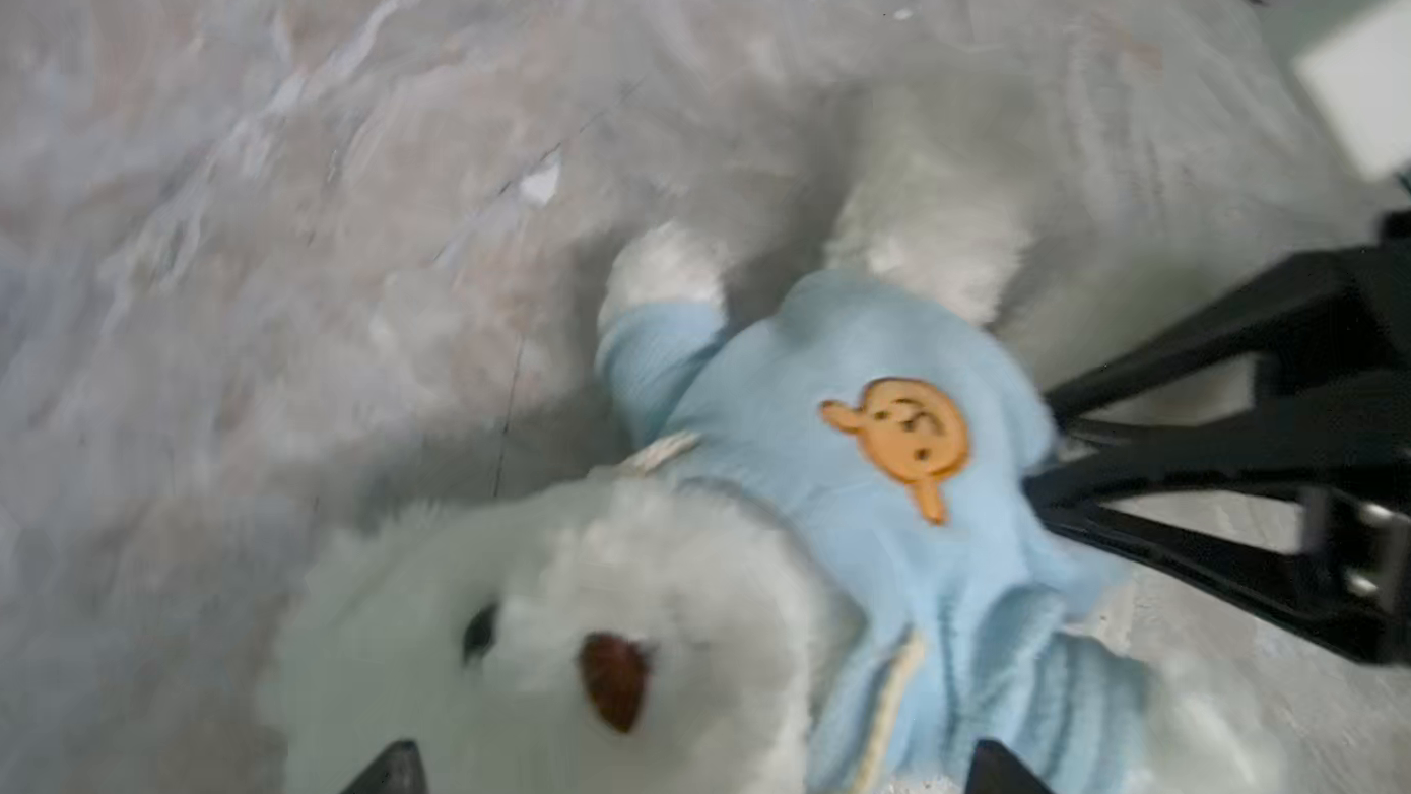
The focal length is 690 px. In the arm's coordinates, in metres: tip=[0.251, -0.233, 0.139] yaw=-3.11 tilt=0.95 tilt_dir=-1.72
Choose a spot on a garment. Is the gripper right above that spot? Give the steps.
Garment: pixel (862, 411)
Going straight down, the gripper lands at: (585, 755)
Error right in the image ≈ 0.058 m
Error up in the image ≈ 0.074 m
Image right, in the arm's axes = (cos(yaw), sin(yaw)) = (cos(-3.11), sin(-3.11)) = (-1.000, -0.032)
Image up, in the arm's axes = (-sin(yaw), cos(yaw)) = (0.032, -1.000)
Move = error right × image right + error up × image up = 0.058 × (-1.000, -0.032) + 0.074 × (0.032, -1.000) = (-0.056, -0.076) m
New position = tip + move = (0.251, -0.233) + (-0.056, -0.076) = (0.195, -0.309) m
Length of the move = √((-0.056)² + (-0.076)²) = 0.094 m
Lined up (within 0.02 m)? 0.094 ≥ 0.02, so no
